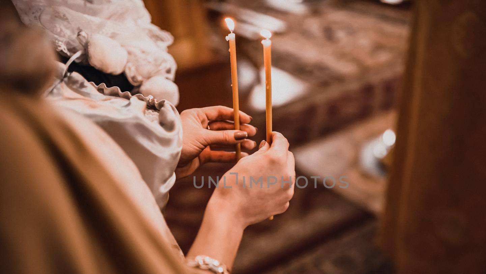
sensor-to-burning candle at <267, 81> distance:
66 cm
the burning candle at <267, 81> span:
20 cm
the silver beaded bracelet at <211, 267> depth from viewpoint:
64 cm
